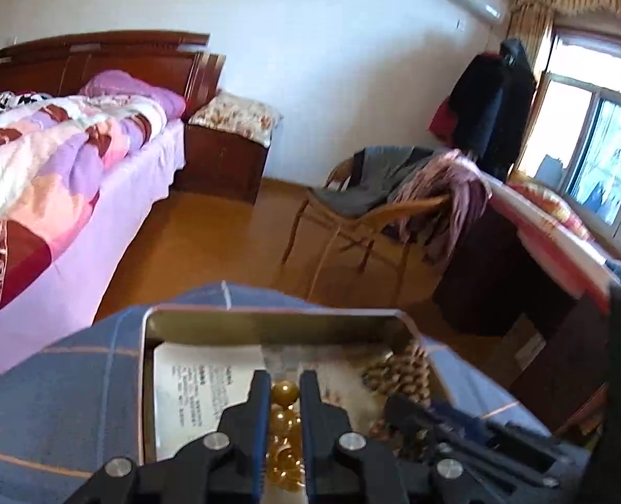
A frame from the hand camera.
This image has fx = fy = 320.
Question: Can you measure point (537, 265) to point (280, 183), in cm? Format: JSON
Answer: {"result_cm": 181.1}

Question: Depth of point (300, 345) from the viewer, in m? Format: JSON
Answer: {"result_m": 0.241}

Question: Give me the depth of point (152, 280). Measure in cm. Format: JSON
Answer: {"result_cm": 115.1}

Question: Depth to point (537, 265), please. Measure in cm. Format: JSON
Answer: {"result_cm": 129.4}

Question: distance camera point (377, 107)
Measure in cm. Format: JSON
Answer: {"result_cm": 215.6}

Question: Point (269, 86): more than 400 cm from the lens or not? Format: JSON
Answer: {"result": false}

